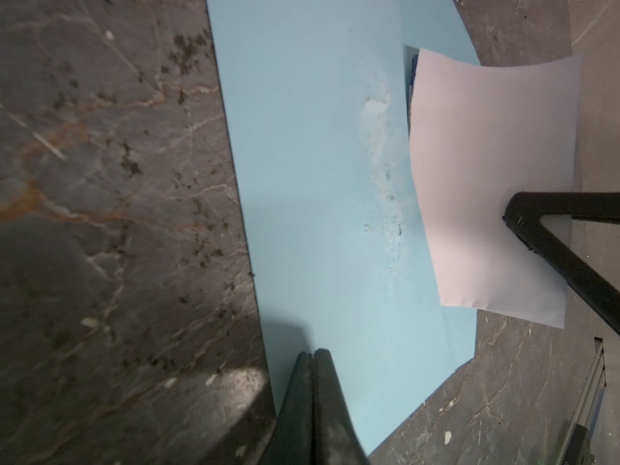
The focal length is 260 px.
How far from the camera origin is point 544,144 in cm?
13.1

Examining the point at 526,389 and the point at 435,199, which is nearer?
the point at 435,199

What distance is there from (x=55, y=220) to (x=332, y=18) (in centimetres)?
11.5

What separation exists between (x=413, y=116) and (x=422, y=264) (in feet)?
0.244

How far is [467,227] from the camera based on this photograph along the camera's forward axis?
14.4 cm

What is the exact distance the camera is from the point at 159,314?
2.90 inches

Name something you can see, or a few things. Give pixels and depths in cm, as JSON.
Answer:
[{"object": "envelope", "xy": [313, 180], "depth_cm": 10.1}]

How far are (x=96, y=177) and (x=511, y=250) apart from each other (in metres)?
0.176

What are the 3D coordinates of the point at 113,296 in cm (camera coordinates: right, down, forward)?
(-4.9, 1.5, 6.8)

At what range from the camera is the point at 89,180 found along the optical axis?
6.5cm

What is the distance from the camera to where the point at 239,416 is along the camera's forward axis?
0.285 ft

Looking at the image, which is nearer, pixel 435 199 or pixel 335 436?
pixel 335 436

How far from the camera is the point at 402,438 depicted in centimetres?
13.6

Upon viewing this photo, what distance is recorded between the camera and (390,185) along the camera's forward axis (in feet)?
0.415

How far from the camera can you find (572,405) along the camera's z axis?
33.5 cm

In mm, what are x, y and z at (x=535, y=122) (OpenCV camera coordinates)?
(118, -54, 132)

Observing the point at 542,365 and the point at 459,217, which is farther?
the point at 542,365

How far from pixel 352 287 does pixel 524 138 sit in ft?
0.390
